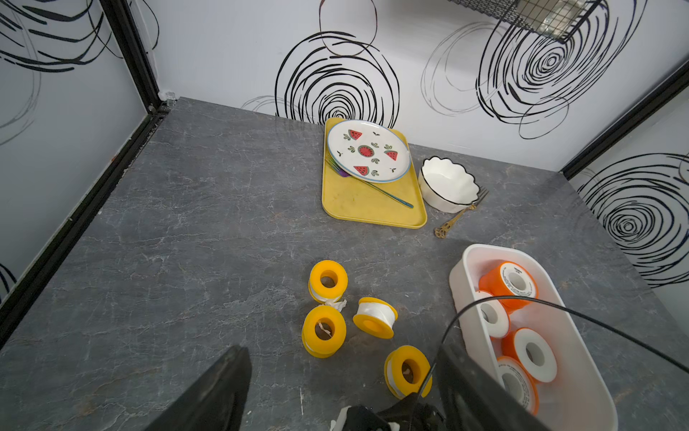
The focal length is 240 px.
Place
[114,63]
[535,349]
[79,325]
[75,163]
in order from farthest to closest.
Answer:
1. [114,63]
2. [75,163]
3. [535,349]
4. [79,325]

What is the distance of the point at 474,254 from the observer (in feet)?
1.375

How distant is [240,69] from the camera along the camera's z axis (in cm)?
54.5

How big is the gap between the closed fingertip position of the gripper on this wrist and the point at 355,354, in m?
0.272

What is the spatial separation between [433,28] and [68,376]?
76.6 centimetres

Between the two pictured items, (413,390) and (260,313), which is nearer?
(413,390)

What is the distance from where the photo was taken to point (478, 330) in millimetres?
336

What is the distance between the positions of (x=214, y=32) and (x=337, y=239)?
47.4cm

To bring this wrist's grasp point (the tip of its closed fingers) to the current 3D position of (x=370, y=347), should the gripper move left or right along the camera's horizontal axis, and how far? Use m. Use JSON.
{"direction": "right", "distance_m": 0.041}

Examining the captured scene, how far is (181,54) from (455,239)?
27.16 inches

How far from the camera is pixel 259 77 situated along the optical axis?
1.829ft

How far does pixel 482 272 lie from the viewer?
449mm

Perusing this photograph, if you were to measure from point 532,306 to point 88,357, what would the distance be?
2.085 feet

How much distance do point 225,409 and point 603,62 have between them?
90.9cm

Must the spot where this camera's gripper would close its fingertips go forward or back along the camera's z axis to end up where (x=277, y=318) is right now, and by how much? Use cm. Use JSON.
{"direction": "forward", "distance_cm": 24.4}

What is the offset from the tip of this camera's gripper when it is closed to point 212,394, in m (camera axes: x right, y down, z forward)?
(-0.037, -0.003, -0.027)

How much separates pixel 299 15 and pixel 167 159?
37.0cm

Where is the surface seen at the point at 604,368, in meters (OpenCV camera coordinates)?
(0.446, 0.240, 0.408)

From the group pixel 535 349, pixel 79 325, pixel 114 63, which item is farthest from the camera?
pixel 114 63

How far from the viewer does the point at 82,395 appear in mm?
253

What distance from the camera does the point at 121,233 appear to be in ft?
1.171

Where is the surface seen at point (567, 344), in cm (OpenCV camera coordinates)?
(34.0, 17.9, 36.2)

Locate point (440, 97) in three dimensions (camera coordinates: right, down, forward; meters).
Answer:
(0.250, -0.286, 0.609)

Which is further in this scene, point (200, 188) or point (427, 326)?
point (200, 188)

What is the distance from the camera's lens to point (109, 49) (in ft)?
1.477

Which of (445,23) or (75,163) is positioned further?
(445,23)

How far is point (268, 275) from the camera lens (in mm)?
370
